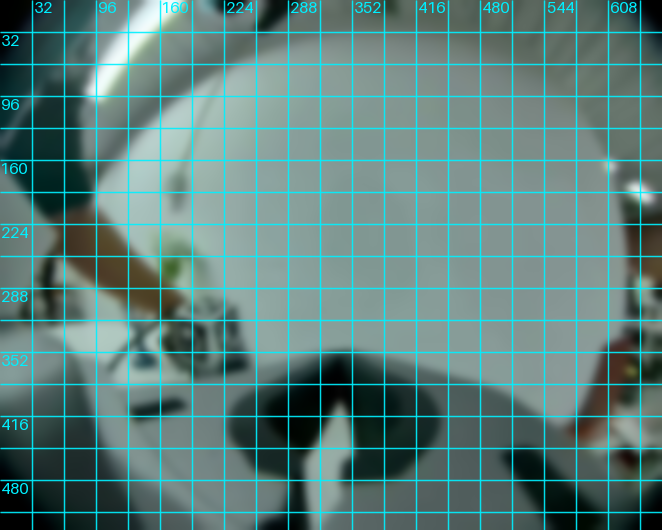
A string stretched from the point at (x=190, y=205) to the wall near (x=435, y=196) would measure 30.9 inches.
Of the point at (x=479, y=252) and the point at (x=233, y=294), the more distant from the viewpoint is the point at (x=233, y=294).
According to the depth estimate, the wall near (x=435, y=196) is 13.9 inches from the camera.
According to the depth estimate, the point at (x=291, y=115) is 17.9 inches from the camera.
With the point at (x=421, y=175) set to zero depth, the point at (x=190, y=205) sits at 6.6 inches.
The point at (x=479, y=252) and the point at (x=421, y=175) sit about 9.1 inches from each other.
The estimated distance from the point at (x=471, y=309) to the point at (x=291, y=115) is 29.6 inches.
